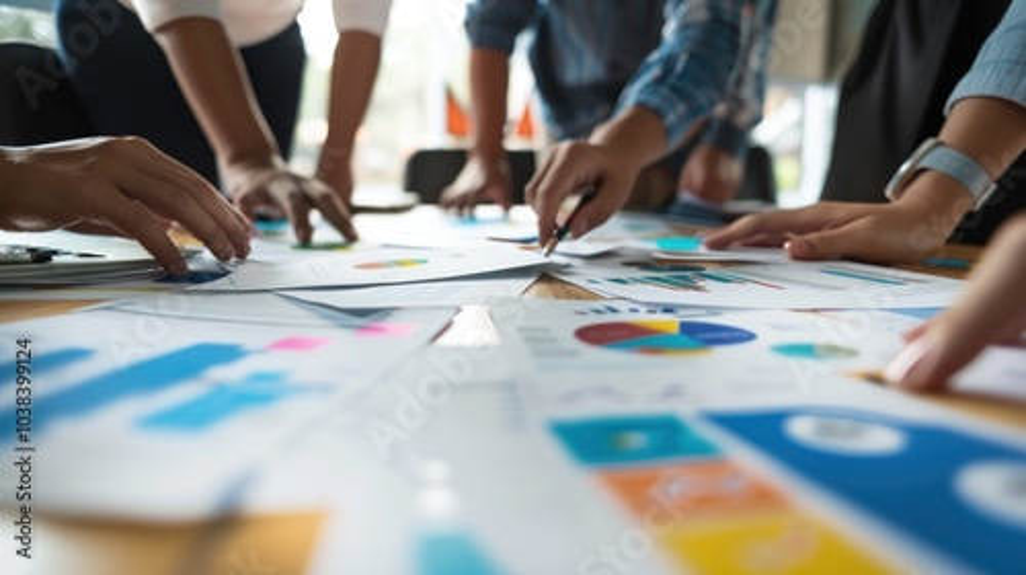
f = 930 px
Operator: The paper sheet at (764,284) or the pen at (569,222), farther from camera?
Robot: the pen
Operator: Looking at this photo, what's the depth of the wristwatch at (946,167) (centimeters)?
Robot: 66.7 cm
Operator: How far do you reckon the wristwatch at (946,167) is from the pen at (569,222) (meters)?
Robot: 0.274 m
